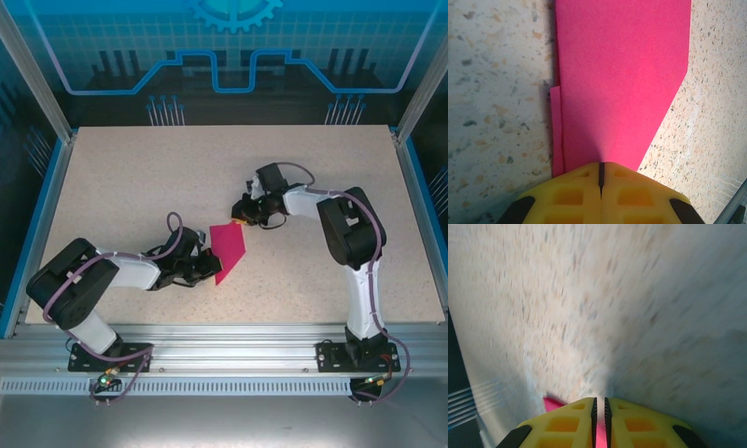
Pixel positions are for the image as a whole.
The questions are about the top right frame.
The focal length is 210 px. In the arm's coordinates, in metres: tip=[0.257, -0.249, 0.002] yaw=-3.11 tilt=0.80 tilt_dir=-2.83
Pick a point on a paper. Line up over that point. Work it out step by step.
Paper: pixel (620, 63)
Where the gripper would land: (597, 171)
Gap right in the picture ~ 0.011 m
Gap up in the picture ~ 0.048 m
Picture right, in the arm's axes = (cos(yaw), sin(yaw)) = (cos(-3.11), sin(-3.11)) = (-1.000, -0.032)
Picture up, in the arm's axes = (-sin(yaw), cos(yaw)) = (0.032, -1.000)
Move = gap right * picture right + gap up * picture up = 0.011 * (-1.000, -0.032) + 0.048 * (0.032, -1.000) = (-0.009, -0.048) m
New position = tip + move = (0.257, -0.249) + (-0.009, -0.048) = (0.248, -0.297) m
Length of the move = sqrt((-0.009)**2 + (-0.048)**2) = 0.049 m
Already lined up (within 0.02 m)? 0.049 >= 0.02, so no
